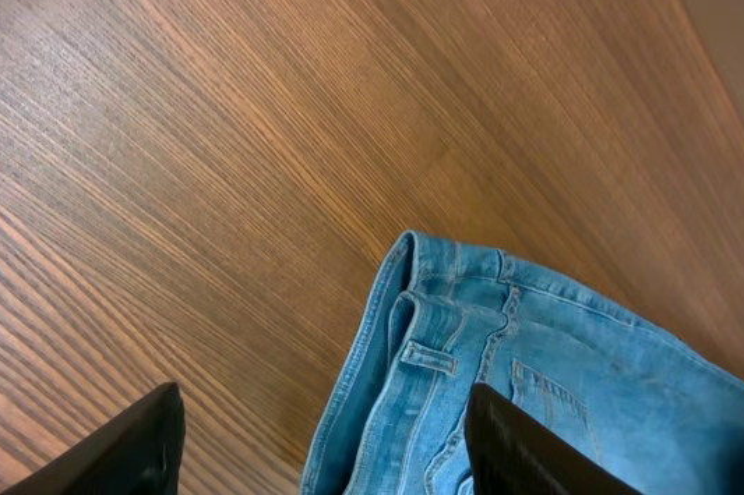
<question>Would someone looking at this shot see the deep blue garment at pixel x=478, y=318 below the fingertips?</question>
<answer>No</answer>
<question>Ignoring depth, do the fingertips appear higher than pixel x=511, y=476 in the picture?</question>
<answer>Yes</answer>
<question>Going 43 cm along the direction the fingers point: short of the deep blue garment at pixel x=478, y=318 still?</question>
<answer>No</answer>
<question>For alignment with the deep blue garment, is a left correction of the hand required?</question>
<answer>No</answer>
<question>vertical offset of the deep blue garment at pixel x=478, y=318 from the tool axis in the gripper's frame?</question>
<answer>Down: 11.2 cm</answer>
